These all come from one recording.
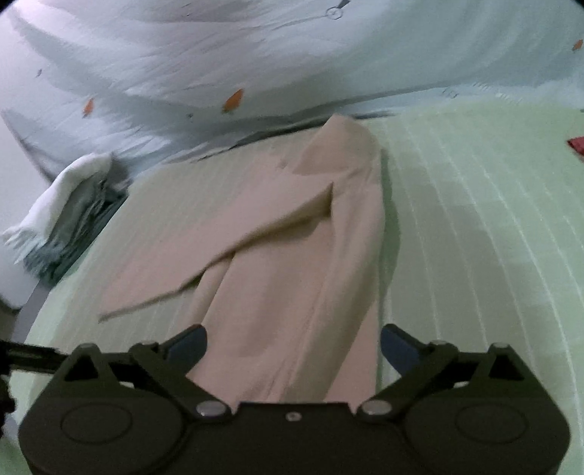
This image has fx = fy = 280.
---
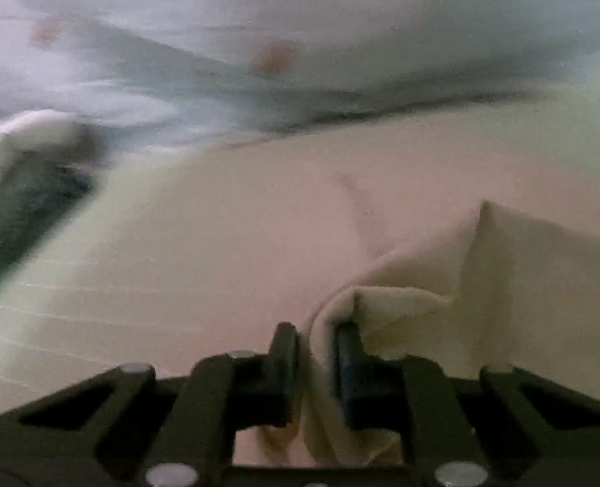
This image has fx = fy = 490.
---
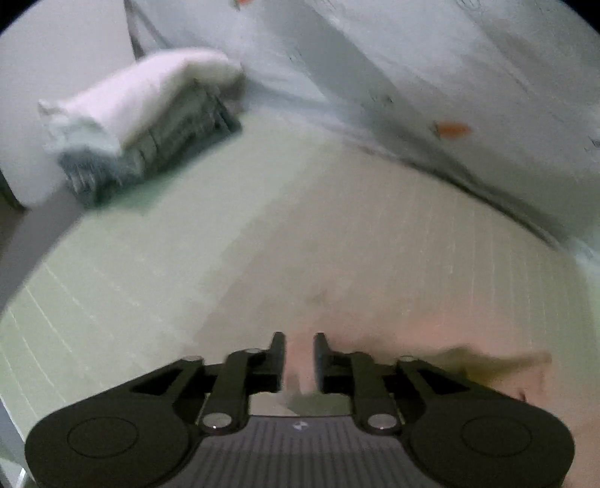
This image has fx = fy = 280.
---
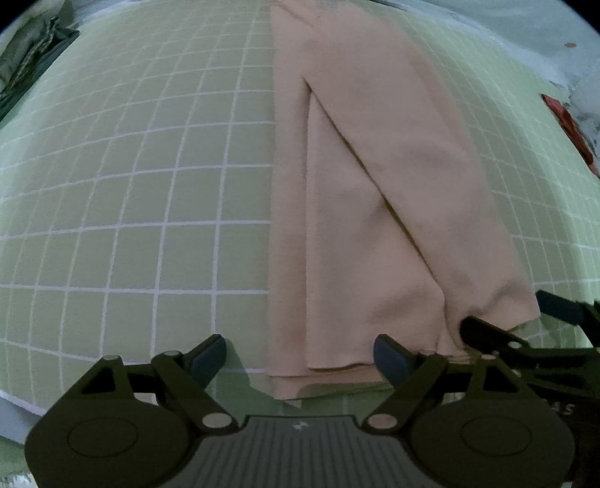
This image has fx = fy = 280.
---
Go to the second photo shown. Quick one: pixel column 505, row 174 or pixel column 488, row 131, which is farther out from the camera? Pixel column 488, row 131.
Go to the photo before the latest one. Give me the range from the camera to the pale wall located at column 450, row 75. Around 29.4cm.
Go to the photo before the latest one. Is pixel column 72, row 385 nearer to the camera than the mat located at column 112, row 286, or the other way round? Pixel column 72, row 385.
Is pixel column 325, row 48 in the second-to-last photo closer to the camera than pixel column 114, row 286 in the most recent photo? No.
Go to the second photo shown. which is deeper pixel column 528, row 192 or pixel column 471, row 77 Pixel column 471, row 77.
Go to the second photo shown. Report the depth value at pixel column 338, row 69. Around 55.5cm.
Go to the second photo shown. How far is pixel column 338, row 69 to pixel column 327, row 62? Around 1.6cm.
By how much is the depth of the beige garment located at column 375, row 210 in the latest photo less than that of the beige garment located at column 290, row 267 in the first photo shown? 12.4cm.
